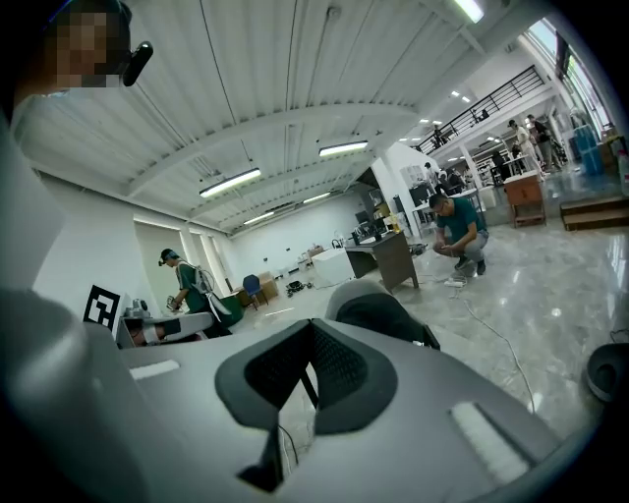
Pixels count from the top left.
> For this image, determine the depth of the point at (211, 255).
4.20 metres
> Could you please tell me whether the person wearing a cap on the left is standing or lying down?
Standing.
> Which one's further back, the point at (378, 222) or the spot @ (378, 316)?
the point at (378, 222)
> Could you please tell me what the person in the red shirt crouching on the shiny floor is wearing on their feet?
The crouching person's shirt is green, with dark shoes.
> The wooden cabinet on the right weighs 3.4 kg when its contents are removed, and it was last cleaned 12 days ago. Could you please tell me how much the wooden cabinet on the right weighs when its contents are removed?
It weighs 3.4 kg when its contents are removed.
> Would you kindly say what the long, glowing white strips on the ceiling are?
Ceiling lights.
